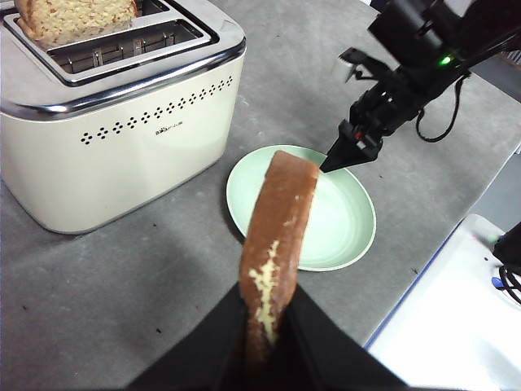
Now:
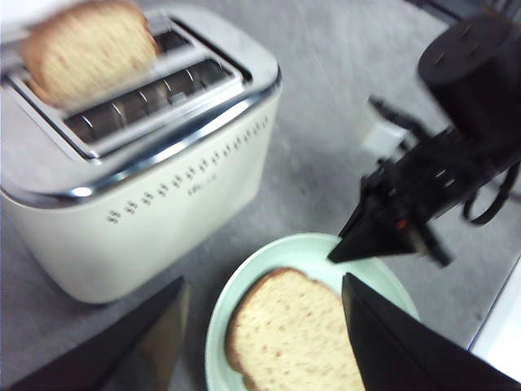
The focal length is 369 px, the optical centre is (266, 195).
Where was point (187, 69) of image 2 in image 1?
[163, 30]
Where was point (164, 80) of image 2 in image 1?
[141, 36]
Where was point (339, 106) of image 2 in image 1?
[306, 92]
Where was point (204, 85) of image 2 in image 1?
[176, 43]
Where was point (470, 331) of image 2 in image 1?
[405, 281]
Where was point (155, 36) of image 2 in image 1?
[136, 1]
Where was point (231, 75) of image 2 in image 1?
[200, 37]
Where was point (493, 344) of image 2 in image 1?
[423, 296]
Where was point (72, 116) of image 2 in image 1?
[55, 51]
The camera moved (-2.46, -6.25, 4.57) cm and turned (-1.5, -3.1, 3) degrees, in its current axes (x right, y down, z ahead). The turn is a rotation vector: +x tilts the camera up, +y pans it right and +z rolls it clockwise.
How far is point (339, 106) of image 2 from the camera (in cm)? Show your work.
In image 1: (306, 92)
Lens distortion: small
With the camera's turn undone = (306, 92) rotated by (1.5, 3.1, -3) degrees = (321, 78)
Parallax in y = 78 − 106 = -28 px
Pixels from centre = 78 − 195 = -117 px
Depth = (focal length × move down − pixels from centre × move ahead) ÷ parallax = (369 × (-6.25) − (-117) × 4.57) ÷ (-28) = (-2306.25 − (-534.69)) ÷ (-28) = -1771.56 ÷ (-28) = 63.3 cm
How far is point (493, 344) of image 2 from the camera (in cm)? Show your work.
In image 1: (423, 296)
Lens distortion: small
With the camera's turn undone = (423, 296) rotated by (1.5, 3.1, -3) degrees = (451, 279)
Parallax in y = 279 − 344 = -65 px
Pixels from centre = 279 − 195 = 84 px
Depth = (focal length × move down − pixels from centre × move ahead) ÷ parallax = (369 × (-6.25) − 84 × 4.57) ÷ (-65) = (-2306.25 − 383.88) ÷ (-65) = -2690.13 ÷ (-65) = 41.4 cm
